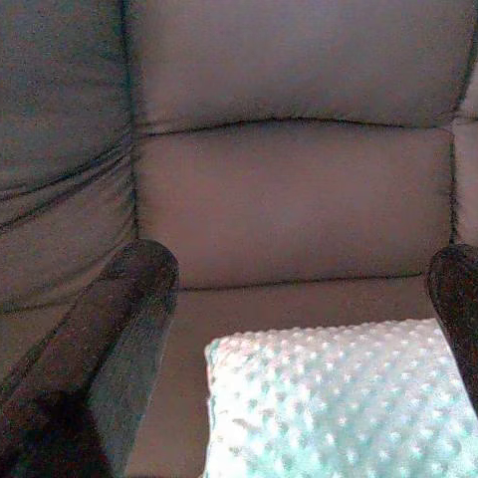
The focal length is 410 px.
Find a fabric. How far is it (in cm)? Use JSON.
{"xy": [275, 201], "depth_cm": 61.2}
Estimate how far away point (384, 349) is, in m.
0.41
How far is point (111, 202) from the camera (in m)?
0.60
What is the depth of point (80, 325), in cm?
6.5
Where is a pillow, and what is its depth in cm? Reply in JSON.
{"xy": [365, 400], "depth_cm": 35.3}
